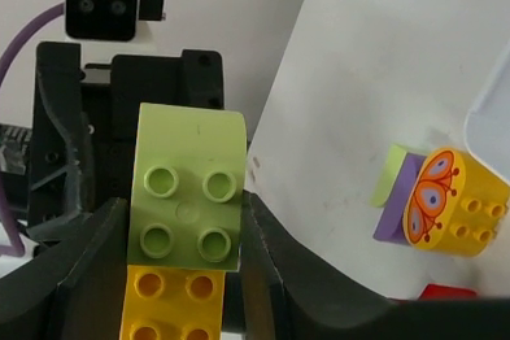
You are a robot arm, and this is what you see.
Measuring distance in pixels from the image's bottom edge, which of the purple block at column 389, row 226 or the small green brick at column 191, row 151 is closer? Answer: the purple block
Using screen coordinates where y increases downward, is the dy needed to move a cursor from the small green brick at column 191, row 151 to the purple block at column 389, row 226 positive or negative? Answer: positive
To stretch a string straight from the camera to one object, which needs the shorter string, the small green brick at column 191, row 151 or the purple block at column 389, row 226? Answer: the small green brick
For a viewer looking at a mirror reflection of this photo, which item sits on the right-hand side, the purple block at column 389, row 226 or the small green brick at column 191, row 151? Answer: the small green brick
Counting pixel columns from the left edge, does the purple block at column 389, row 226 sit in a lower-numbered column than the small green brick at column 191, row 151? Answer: no
